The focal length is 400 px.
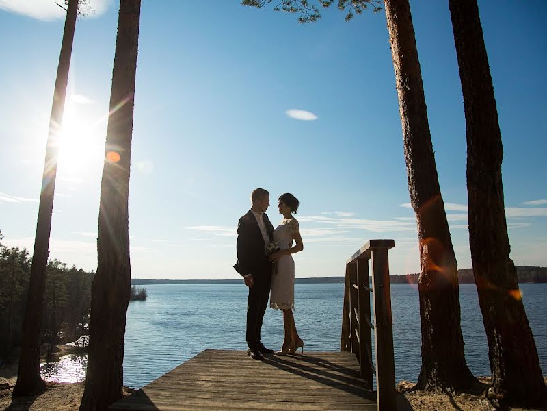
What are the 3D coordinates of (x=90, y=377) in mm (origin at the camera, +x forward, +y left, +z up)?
(3653, 1667, -1568)

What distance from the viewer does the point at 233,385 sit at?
142 inches

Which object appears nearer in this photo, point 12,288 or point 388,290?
point 388,290

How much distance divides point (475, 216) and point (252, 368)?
2.92 m

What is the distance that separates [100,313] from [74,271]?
5781 cm

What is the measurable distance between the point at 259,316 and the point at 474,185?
289 cm

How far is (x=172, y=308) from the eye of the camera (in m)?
77.2

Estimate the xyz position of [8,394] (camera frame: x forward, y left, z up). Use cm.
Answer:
(822, 545, -389)

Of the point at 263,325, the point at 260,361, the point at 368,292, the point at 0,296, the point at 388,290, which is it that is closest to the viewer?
the point at 388,290

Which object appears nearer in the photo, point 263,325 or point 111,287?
point 111,287

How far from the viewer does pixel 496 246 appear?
14.2 ft

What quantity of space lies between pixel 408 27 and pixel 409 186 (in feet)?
7.58

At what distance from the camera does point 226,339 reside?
1322 inches

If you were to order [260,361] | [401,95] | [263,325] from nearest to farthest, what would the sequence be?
1. [260,361]
2. [401,95]
3. [263,325]

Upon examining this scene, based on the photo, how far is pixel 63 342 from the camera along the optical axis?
41.5m

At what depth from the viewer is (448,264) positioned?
519 centimetres

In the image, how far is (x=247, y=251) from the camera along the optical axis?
16.1 ft

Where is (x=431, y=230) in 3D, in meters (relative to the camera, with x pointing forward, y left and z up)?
(5.28, -2.05, -0.33)

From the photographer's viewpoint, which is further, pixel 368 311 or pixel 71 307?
pixel 71 307

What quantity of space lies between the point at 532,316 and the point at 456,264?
49770 millimetres

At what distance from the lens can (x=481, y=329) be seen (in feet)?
112

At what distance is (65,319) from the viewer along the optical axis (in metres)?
48.1

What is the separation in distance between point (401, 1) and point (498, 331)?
182 inches
